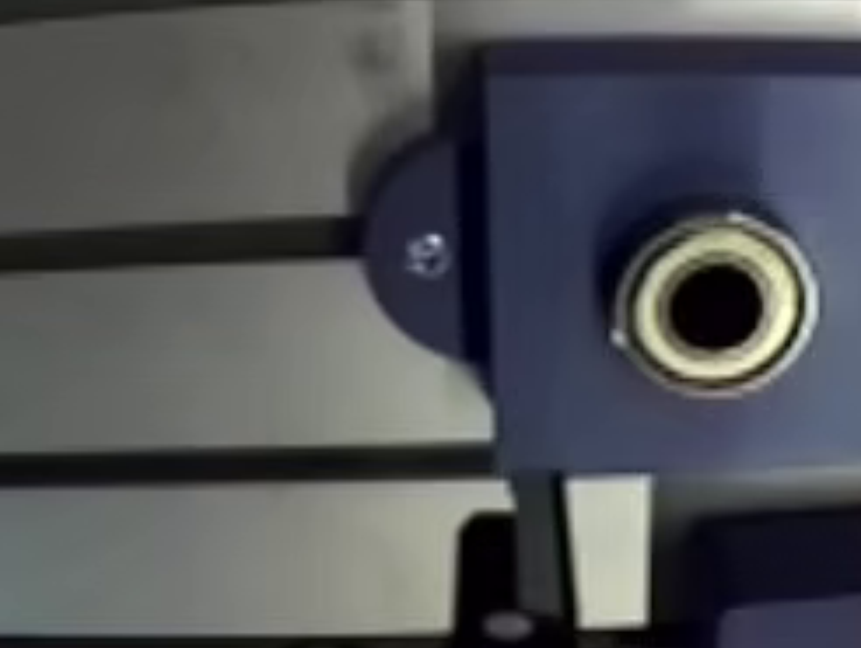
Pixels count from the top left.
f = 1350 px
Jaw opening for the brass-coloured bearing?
Close to 3 centimeters.
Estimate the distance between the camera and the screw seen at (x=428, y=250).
About 24 centimeters.
